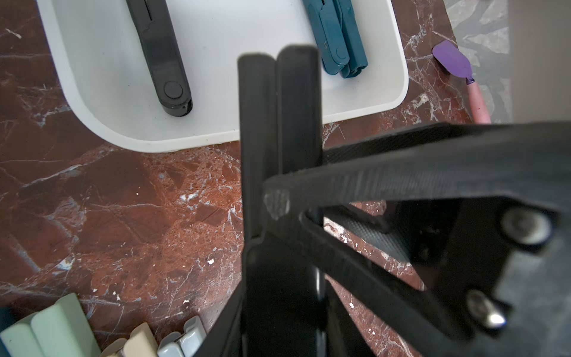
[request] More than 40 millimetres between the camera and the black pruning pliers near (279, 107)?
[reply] Yes.
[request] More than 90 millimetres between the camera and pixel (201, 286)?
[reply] Yes.
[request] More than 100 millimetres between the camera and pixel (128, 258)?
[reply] Yes.
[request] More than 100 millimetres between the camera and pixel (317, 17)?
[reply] Yes.
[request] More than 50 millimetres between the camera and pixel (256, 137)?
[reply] Yes.
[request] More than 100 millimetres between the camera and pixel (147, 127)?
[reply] Yes.
